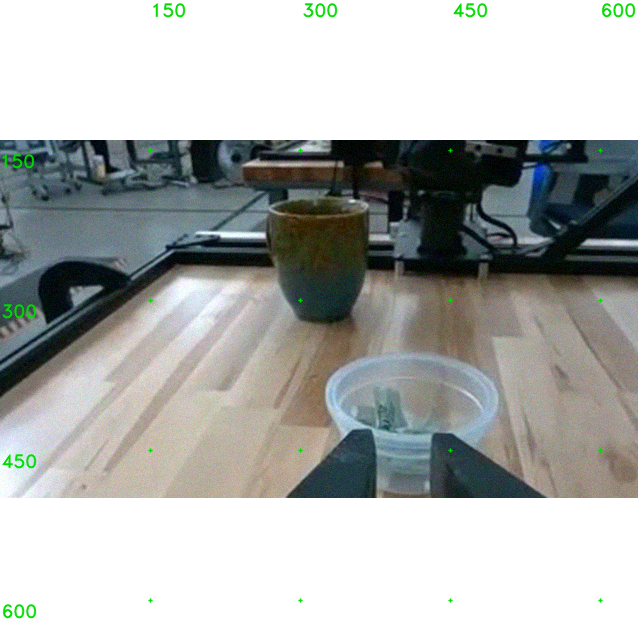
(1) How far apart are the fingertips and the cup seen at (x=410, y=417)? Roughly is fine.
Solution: The fingertips are 30 centimeters from the cup seen at (x=410, y=417).
